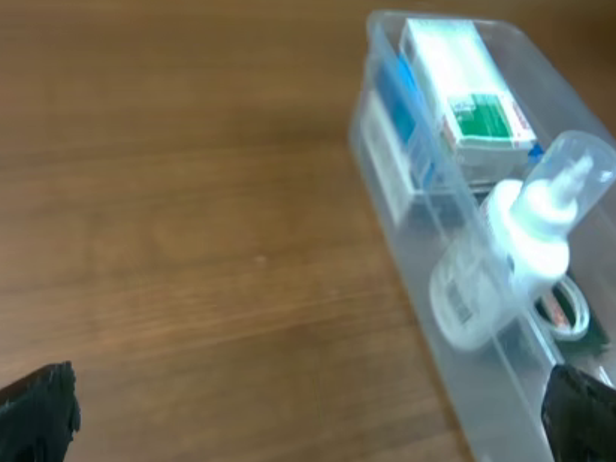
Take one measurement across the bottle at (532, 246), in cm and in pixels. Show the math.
True span ≈ 5.1 cm
Edges: (481, 209), (566, 271)
Span in the image = √((566 − 481)² + (271 − 209)²) = 105 px
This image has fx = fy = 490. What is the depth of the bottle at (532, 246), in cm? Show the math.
Depth = focal length × true span ÷ span in the image = 490 × 5.1 ÷ 105 = 23.8 cm
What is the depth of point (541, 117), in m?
0.355
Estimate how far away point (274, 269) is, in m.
0.312
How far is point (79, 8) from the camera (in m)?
0.441
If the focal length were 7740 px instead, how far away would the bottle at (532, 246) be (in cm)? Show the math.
Depth = focal length × true span ÷ span in the image = 7740 × 5.1 ÷ 105 = 375.9 cm
